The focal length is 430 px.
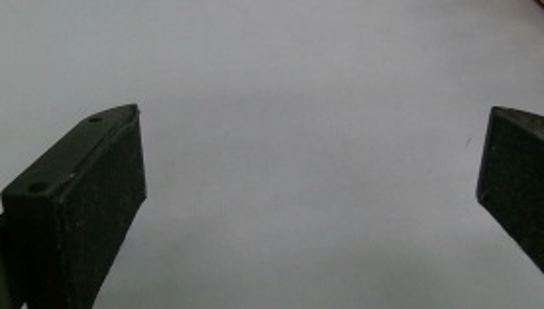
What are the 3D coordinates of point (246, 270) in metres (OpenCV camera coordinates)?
(-0.007, 0.033, 0.123)

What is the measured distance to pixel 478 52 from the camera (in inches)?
6.88

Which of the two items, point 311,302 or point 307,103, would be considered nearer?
point 311,302

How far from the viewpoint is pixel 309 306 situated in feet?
0.389

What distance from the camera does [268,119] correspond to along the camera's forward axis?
152 millimetres

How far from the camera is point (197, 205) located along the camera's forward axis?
0.133 m

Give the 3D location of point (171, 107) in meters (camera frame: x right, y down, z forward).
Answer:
(-0.036, -0.017, 0.152)

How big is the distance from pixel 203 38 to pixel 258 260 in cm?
9.4

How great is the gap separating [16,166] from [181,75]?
0.063 metres

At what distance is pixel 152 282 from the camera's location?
0.395ft

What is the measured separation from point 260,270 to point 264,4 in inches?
4.57

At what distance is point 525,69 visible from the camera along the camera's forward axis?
170mm

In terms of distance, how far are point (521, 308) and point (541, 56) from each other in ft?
0.355

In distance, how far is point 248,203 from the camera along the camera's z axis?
13.4 cm

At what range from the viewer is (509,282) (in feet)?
0.406

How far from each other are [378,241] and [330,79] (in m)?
0.065

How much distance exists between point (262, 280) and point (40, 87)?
4.17 inches

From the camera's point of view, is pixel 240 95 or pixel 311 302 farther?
pixel 240 95

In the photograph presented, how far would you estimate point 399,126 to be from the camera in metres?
0.152

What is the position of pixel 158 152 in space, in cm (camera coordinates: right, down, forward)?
(-3.8, -0.1, 14.3)

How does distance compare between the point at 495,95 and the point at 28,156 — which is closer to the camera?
the point at 28,156
